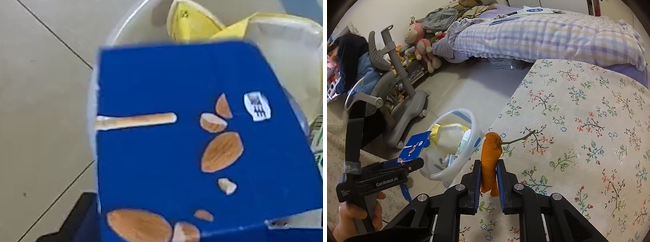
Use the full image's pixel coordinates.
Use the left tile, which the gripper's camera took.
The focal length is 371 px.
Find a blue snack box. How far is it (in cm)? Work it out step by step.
Position in the image: (199, 167)
Opposite edges: (97, 184), (313, 154)
Span in the image = √((313 − 97)² + (184 − 154)²) = 218 px
Real span ≈ 7.0 cm
Distance from the camera = focal length × real span / span in the image = 371 × 7.0 / 218 = 11.9 cm
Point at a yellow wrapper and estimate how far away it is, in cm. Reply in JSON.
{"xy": [289, 35], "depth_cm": 20.1}
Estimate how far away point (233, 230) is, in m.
0.10
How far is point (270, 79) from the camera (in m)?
0.14
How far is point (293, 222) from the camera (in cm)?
10.4
